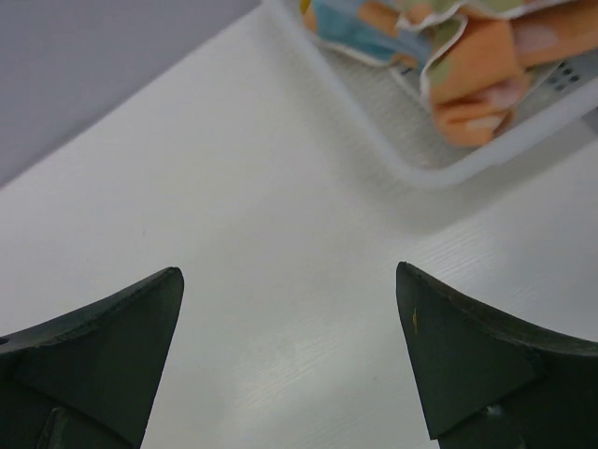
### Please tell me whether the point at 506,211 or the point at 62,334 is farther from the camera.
The point at 506,211.

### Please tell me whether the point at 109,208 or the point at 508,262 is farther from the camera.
The point at 109,208.

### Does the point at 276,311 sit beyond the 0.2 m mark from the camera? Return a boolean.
True

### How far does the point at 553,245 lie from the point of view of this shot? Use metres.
0.321 m.

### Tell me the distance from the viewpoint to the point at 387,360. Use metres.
0.336 m.

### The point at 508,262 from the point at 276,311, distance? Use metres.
0.224 m.

